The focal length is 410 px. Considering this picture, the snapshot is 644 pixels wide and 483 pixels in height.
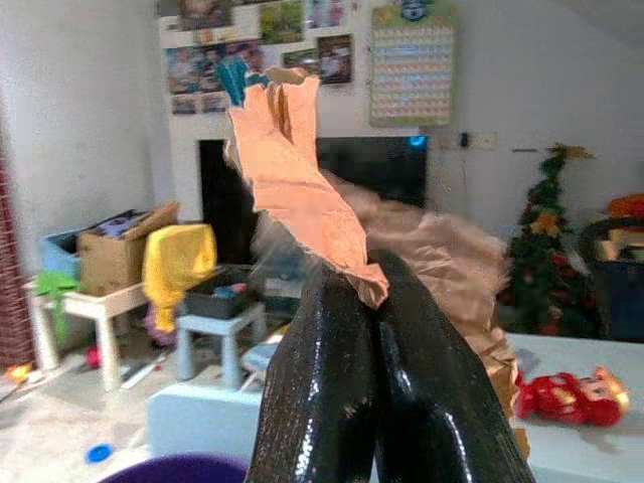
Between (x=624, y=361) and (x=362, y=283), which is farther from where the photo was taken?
(x=624, y=361)

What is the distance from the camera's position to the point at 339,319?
0.064 metres

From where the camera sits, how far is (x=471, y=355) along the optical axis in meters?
0.064

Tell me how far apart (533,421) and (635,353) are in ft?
1.436

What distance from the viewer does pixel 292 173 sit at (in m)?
0.104

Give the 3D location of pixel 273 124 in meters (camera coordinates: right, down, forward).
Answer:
(-0.013, -0.032, 0.116)

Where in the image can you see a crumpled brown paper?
(301, 191)

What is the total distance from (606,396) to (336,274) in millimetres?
828

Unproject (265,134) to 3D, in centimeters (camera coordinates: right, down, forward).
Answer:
(-1.5, -2.8, 11.3)

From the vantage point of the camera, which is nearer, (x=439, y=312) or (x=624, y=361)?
(x=439, y=312)

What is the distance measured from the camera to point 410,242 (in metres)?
0.121

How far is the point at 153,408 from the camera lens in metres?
0.596

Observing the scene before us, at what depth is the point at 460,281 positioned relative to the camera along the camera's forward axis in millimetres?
116

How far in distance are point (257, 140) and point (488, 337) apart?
0.084 metres

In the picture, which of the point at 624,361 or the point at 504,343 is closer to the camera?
the point at 504,343

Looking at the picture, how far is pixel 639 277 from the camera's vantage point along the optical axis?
1.214 metres

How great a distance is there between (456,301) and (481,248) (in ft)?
0.058

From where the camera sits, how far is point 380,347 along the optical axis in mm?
64
